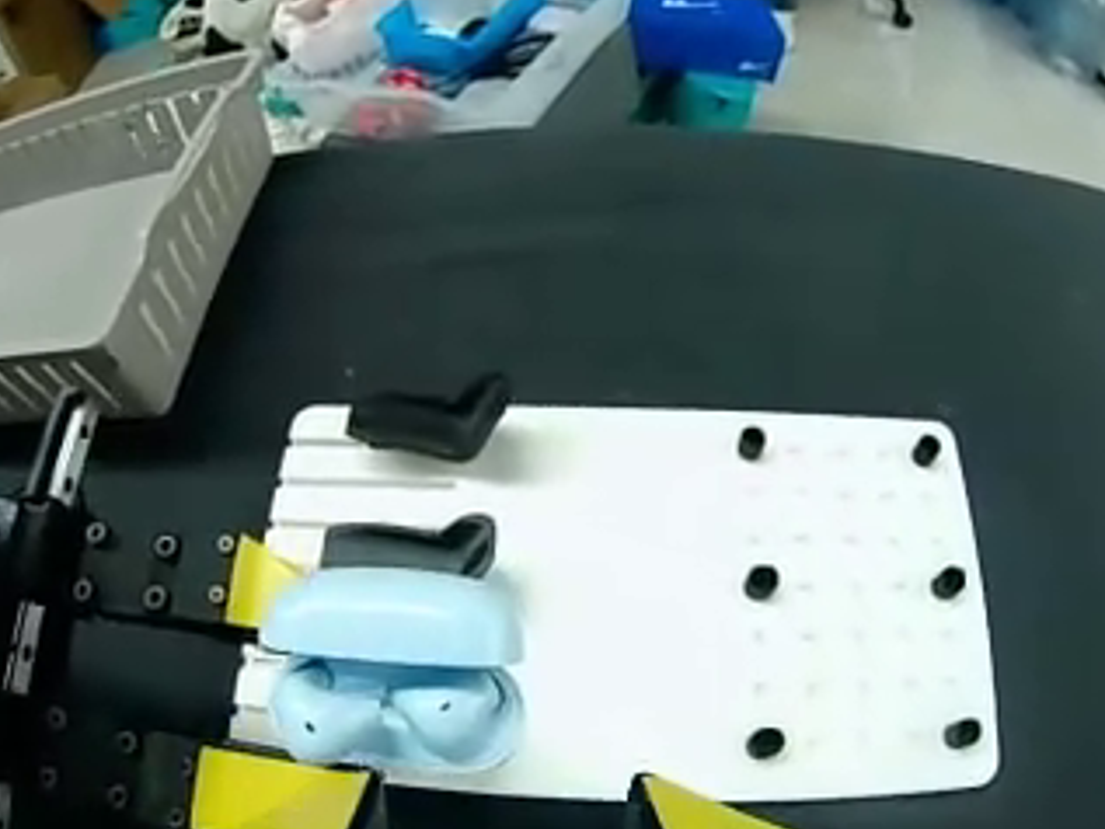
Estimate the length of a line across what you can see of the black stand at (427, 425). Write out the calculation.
True span: about 6.2 cm
Opposite edges: (351, 438), (503, 413)
Span in pixels = sqrt((503 - 351)^2 + (438 - 413)^2) = 154 px
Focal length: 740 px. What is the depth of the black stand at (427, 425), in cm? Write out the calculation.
Depth = focal length * true span / span in pixels = 740 * 6.2 / 154 = 29.8 cm
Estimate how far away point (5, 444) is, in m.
0.358
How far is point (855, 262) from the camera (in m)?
0.346
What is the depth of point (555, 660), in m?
0.266
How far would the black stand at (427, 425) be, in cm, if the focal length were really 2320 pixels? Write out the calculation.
Depth = focal length * true span / span in pixels = 2320 * 6.2 / 154 = 93.4 cm
